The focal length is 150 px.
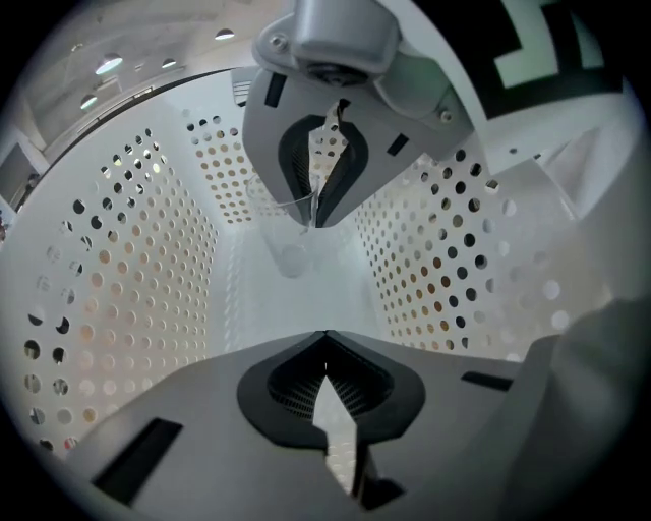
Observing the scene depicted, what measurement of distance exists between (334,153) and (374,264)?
166mm

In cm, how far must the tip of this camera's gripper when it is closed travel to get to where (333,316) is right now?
10.6

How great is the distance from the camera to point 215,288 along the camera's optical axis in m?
0.20

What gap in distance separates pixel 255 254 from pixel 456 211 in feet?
0.86

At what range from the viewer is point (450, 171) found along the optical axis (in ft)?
0.30

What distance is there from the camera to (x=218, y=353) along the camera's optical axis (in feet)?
0.53

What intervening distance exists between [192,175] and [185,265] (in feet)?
0.38

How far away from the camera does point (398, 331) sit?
0.18 meters

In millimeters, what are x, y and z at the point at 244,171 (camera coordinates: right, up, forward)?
(-106, 114, 177)

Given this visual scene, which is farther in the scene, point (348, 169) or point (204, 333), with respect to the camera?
point (204, 333)

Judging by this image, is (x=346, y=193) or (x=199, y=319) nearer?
(x=346, y=193)

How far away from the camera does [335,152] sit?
0.586 ft

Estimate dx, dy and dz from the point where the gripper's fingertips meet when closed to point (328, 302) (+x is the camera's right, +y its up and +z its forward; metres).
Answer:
(-0.003, -0.014, 0.110)

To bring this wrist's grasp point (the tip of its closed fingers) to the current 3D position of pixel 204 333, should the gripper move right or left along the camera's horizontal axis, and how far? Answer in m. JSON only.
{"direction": "left", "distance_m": 0.163}

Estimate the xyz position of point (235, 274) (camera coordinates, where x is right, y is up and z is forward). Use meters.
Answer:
(-0.142, -0.028, 0.226)

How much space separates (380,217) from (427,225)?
79 mm

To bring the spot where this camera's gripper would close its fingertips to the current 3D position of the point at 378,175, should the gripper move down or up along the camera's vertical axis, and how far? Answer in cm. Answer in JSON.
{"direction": "up", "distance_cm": 9.9}

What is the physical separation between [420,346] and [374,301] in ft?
0.31

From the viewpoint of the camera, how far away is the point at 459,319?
0.320 ft

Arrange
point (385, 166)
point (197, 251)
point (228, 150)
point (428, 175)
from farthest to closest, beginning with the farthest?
point (197, 251) → point (228, 150) → point (428, 175) → point (385, 166)

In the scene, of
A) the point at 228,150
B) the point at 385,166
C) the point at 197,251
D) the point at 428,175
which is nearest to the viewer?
the point at 385,166

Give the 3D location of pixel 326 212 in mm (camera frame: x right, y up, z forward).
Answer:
(1, 32, 109)

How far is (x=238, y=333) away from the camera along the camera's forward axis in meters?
0.19

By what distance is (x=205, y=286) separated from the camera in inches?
7.27

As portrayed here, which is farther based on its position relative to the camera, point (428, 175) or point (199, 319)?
point (199, 319)

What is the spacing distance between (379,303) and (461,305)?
0.419 ft

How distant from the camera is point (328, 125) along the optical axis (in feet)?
0.48
